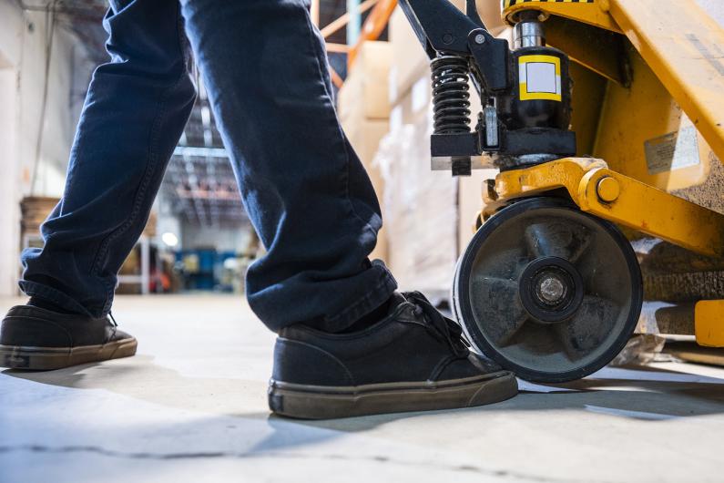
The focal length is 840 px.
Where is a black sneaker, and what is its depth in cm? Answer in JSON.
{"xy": [383, 368], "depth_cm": 91.2}
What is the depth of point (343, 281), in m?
0.884
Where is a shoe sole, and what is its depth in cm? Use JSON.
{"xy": [389, 396], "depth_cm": 91.0}
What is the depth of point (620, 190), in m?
1.037
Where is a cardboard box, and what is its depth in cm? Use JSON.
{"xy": [368, 84], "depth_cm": 335.4}
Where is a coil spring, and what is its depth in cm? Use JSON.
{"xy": [451, 94], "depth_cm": 112.5}
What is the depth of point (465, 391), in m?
0.944
